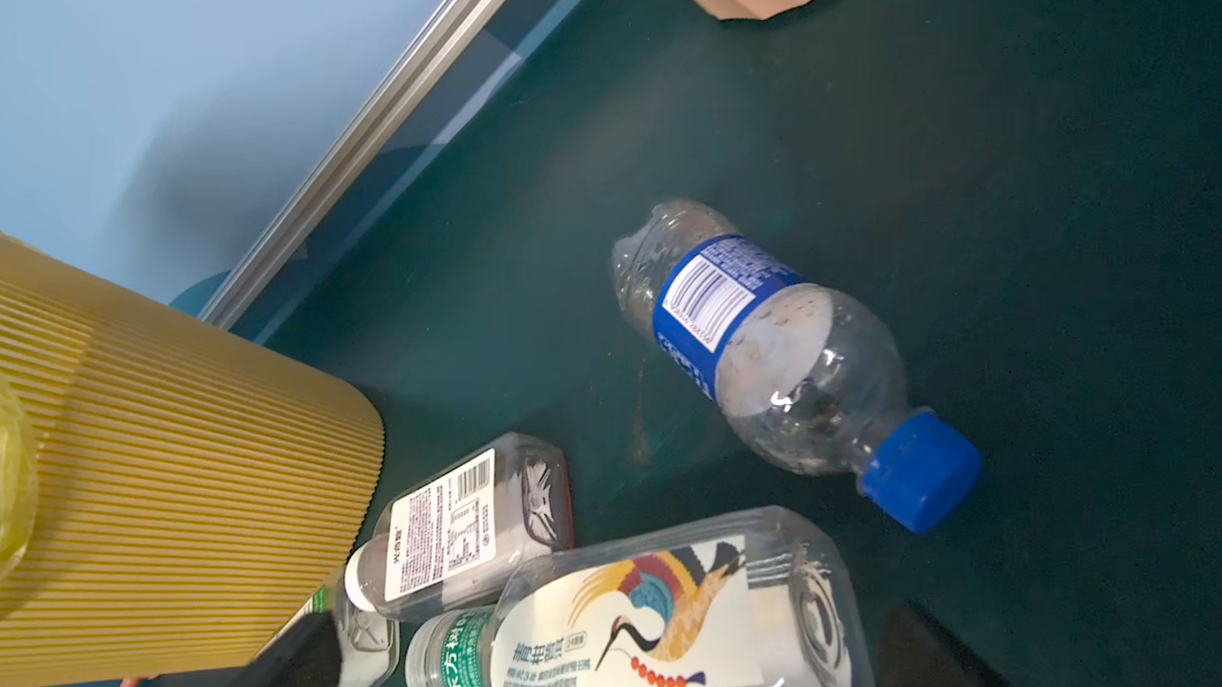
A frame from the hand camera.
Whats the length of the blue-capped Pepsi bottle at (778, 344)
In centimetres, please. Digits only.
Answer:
15.1
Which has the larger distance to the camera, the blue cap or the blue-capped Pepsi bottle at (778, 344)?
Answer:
blue-capped Pepsi bottle
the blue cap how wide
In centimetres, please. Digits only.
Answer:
2.8
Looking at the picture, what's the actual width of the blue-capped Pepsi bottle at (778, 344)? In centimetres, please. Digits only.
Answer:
5.8
